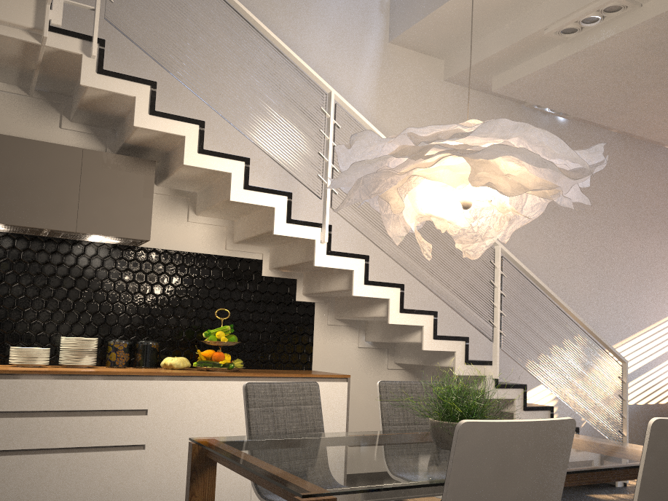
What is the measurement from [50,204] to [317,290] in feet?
6.24

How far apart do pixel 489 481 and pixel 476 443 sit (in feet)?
0.40

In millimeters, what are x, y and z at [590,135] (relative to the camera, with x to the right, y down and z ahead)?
(2741, -1231, 6910)

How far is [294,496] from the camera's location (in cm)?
164

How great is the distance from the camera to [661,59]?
508 cm

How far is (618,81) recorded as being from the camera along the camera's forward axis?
18.1 ft

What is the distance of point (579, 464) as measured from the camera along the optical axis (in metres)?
2.20

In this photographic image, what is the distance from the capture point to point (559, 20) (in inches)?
190

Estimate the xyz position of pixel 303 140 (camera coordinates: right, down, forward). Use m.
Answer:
(-0.19, -0.69, 4.13)

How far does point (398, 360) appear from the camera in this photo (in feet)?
17.4

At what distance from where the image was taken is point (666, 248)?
737 cm

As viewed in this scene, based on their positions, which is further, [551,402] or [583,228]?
[583,228]

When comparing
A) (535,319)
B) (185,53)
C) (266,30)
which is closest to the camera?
(185,53)

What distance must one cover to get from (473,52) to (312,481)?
472cm

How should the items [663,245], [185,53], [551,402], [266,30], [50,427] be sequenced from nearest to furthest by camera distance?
[50,427], [185,53], [266,30], [551,402], [663,245]

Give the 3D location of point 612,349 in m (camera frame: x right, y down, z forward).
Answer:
(2.33, 0.83, 5.32)

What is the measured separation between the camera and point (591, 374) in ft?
17.0

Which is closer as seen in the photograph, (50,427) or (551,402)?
(50,427)

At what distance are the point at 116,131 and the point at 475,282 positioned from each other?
2.73m

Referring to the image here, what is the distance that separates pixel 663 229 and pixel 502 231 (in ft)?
18.4

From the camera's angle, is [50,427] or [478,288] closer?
[50,427]

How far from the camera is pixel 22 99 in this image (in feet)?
13.9

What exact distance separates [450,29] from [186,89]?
7.37ft
